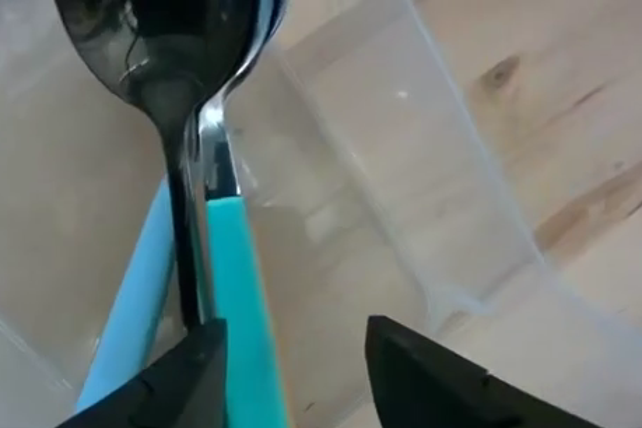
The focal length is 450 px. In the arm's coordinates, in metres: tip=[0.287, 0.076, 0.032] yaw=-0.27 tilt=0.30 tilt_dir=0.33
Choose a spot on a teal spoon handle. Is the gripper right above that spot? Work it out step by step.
Teal spoon handle: at (241, 348)
Going straight down, the gripper lands at: (254, 288)
Offset right in the picture ≈ -0.013 m
Offset up in the picture ≈ -0.006 m
Picture right, in the arm's axes = (cos(yaw), sin(yaw)) = (cos(-0.27), sin(-0.27)) = (0.964, -0.267)
Picture up, in the arm's axes = (-sin(yaw), cos(yaw)) = (0.267, 0.964)
Move = offset right · picture right + offset up · picture up = -0.013 · (0.964, -0.267) + (-0.006) · (0.267, 0.964) = (-0.014, -0.002) m
Goal = tip + move = (0.287, 0.076) + (-0.014, -0.002) = (0.273, 0.074) m
Length of the move = √((-0.014)² + (-0.002)²) = 0.014 m
Lined up (within 0.02 m)? 0.014 < 0.02, so yes
